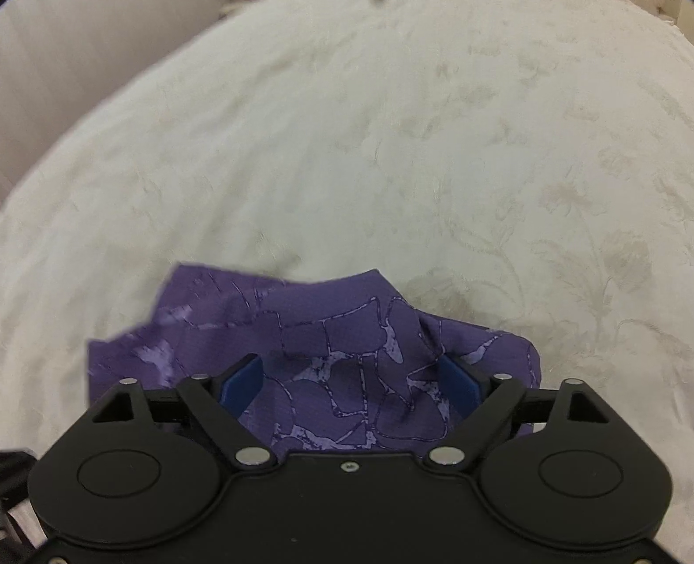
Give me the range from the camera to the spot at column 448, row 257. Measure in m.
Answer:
approx. 0.219 meters
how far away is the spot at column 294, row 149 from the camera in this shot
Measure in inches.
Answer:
approx. 11.7 inches
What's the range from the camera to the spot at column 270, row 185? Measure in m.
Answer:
approx. 0.273 meters
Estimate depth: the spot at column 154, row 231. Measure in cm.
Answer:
approx. 26.7 centimeters
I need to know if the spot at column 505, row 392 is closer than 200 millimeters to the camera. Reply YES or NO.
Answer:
YES
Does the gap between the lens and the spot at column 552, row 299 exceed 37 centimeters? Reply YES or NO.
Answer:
NO
